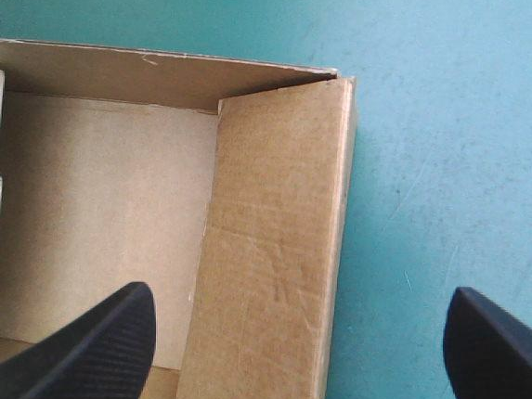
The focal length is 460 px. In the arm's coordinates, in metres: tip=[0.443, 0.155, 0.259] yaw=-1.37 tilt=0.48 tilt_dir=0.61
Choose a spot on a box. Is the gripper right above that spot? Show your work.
Box: pixel (184, 173)
Going straight down, the gripper lands at: (331, 288)
Offset right in the image: about -0.113 m
Offset up in the image: about 0.060 m
Image right, in the arm's axes = (cos(yaw), sin(yaw)) = (cos(-1.37), sin(-1.37)) = (0.199, -0.980)
Image up, in the arm's axes = (-sin(yaw), cos(yaw)) = (0.980, 0.199)
Move = offset right * image right + offset up * image up = -0.113 * (0.199, -0.980) + 0.060 * (0.980, 0.199) = (0.036, 0.123) m
New position = tip + move = (0.443, 0.155) + (0.036, 0.123) = (0.479, 0.278) m
Distance to move = sqrt(0.036^2 + 0.123^2) = 0.128 m
Lined up (within 0.02 m)? 0.128 >= 0.02, so no
